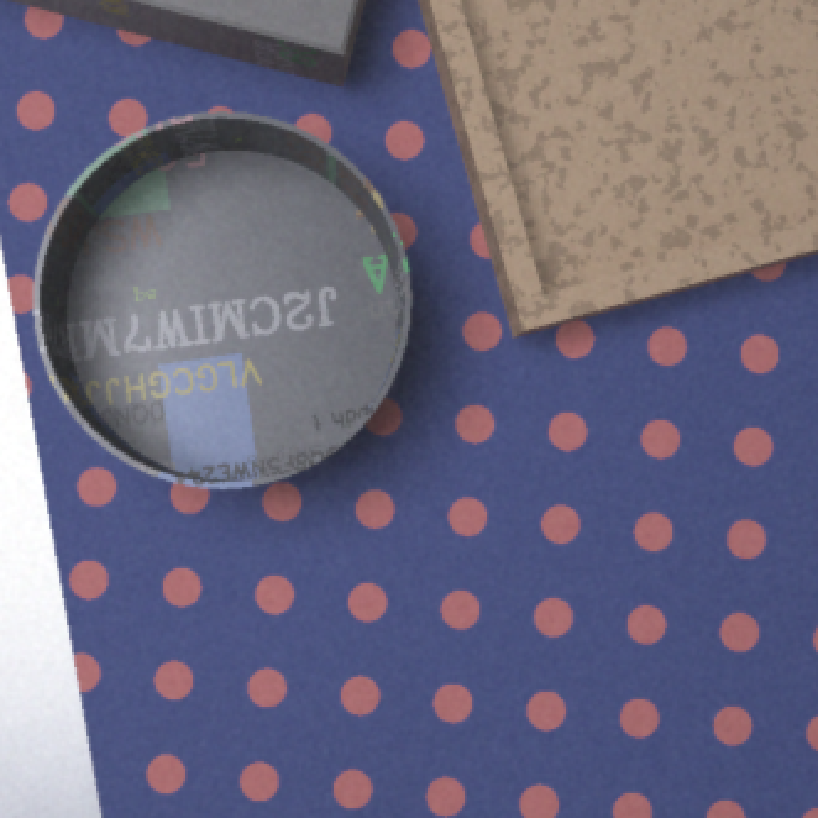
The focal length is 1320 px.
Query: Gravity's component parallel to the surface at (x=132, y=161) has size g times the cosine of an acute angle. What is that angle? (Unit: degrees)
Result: 1°
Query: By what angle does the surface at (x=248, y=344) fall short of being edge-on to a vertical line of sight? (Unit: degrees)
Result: 90°
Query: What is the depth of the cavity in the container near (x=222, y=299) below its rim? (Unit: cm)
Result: 2.3 centimetres
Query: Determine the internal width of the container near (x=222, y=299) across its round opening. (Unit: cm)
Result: 6.4 centimetres
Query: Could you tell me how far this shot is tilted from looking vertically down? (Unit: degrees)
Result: 4°
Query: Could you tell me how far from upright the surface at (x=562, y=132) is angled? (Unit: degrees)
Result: 90°
